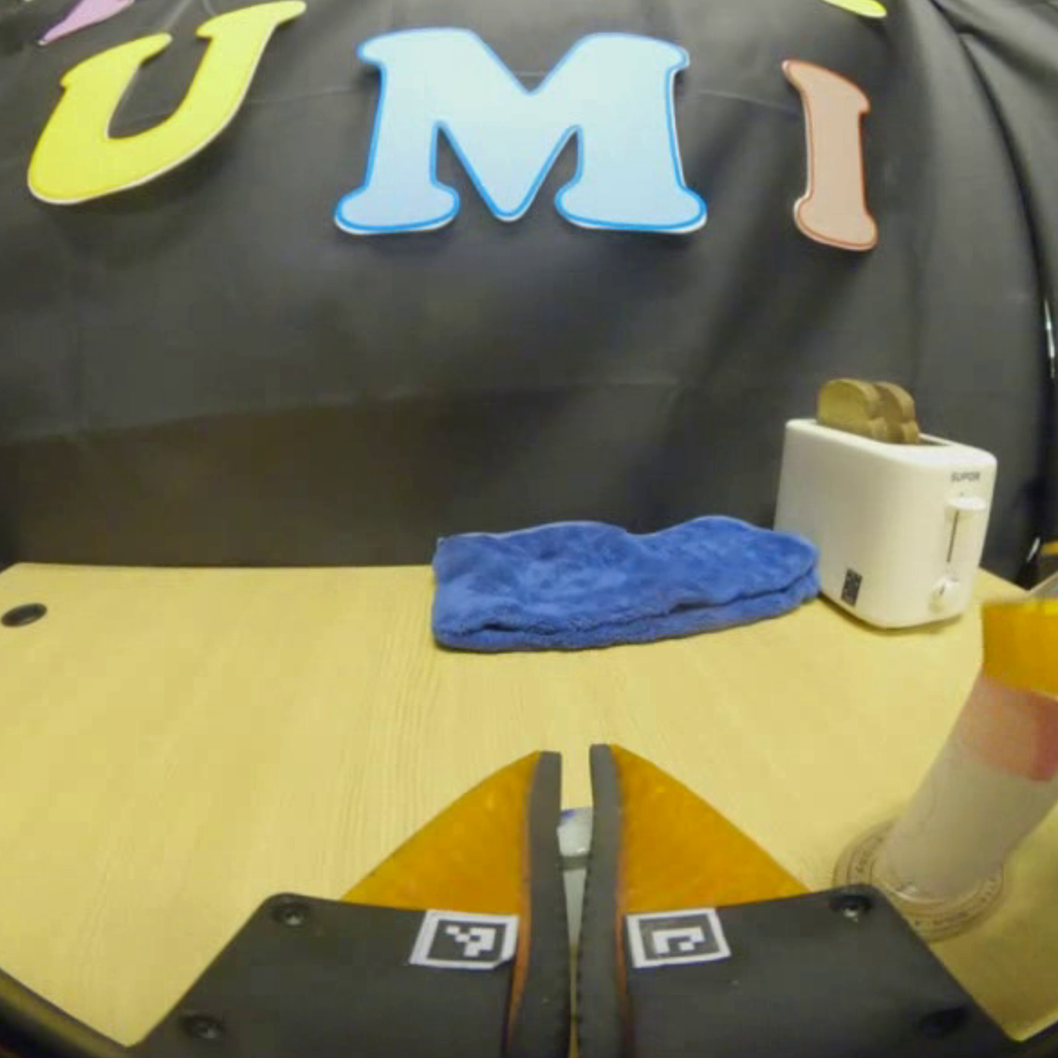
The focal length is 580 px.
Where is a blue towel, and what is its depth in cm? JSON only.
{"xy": [556, 585], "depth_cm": 47.4}
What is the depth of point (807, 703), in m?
0.332
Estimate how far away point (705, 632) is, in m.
0.439
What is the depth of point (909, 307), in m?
0.608
